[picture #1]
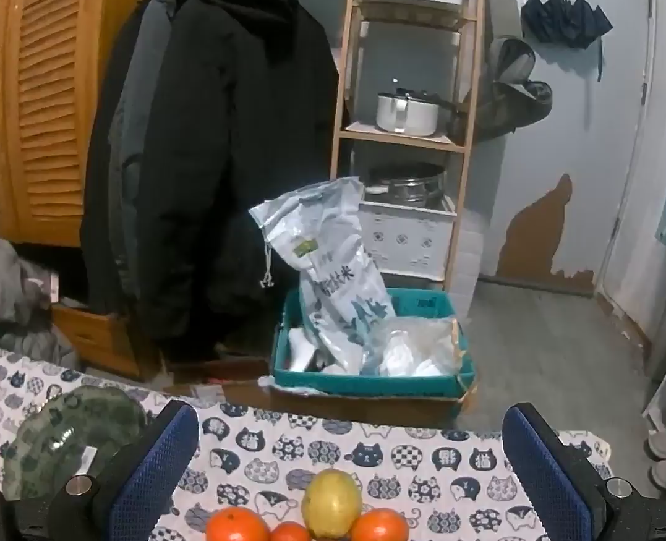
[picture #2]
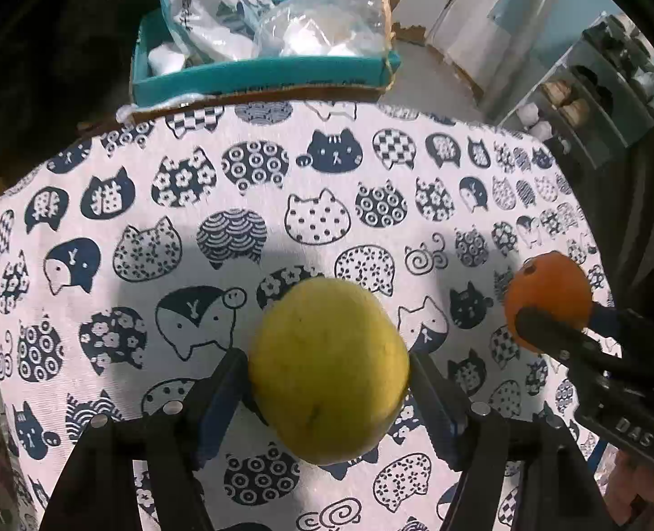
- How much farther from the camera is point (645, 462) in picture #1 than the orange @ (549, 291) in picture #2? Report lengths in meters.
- 0.635 m
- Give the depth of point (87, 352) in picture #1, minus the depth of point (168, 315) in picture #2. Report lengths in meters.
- 0.855 m
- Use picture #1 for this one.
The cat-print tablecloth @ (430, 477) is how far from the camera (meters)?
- 0.418 m
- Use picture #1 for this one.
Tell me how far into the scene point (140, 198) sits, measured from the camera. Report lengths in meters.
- 0.628 m
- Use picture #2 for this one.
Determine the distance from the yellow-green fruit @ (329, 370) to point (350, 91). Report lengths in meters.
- 0.376 m
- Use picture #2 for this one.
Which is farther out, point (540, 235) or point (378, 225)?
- point (540, 235)
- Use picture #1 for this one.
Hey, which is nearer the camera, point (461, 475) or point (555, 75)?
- point (461, 475)
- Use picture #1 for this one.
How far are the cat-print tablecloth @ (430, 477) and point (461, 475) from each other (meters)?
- 0.040 m
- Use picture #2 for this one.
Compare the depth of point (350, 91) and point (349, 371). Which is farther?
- point (350, 91)
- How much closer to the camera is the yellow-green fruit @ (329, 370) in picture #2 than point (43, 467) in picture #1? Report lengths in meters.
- 0.294 m
